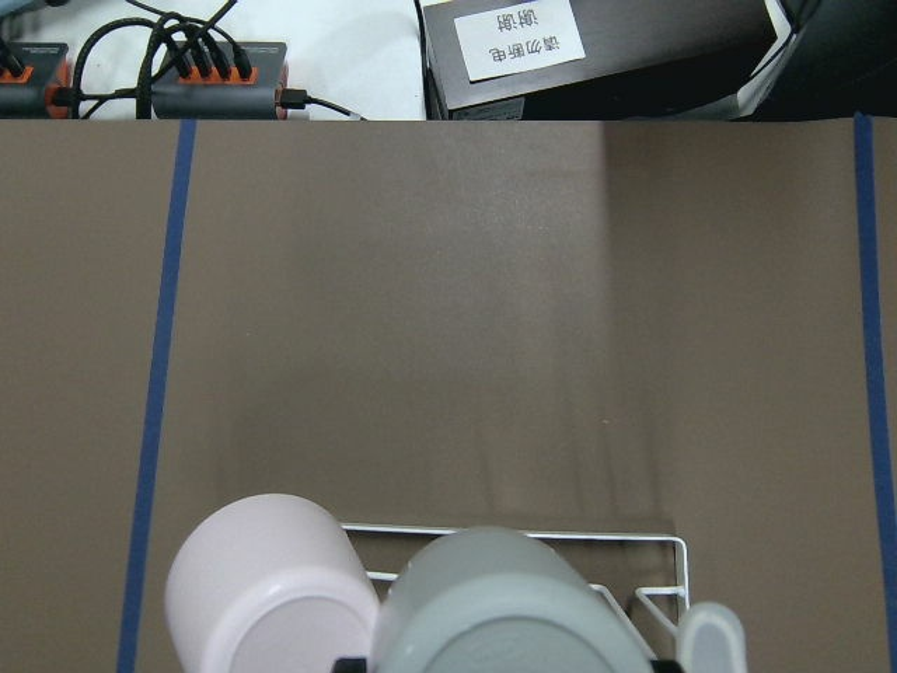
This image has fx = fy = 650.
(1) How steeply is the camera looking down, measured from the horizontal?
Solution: 80°
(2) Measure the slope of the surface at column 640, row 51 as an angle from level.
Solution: 1°
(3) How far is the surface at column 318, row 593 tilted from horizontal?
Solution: 22°
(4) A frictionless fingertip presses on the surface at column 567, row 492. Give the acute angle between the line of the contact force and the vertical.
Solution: 0°
